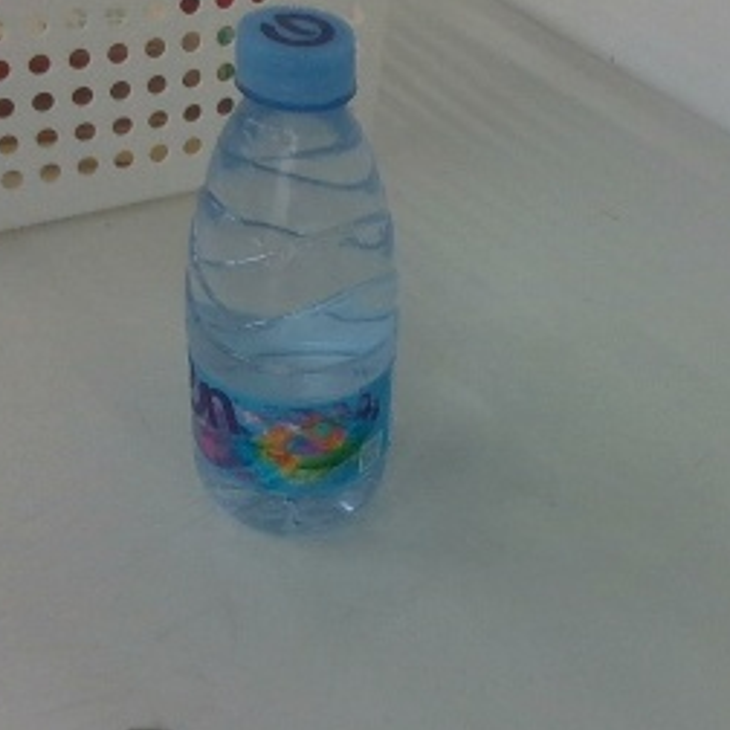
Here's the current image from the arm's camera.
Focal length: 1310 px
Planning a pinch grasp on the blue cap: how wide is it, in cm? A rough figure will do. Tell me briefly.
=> For the blue cap, the width is 3 cm.
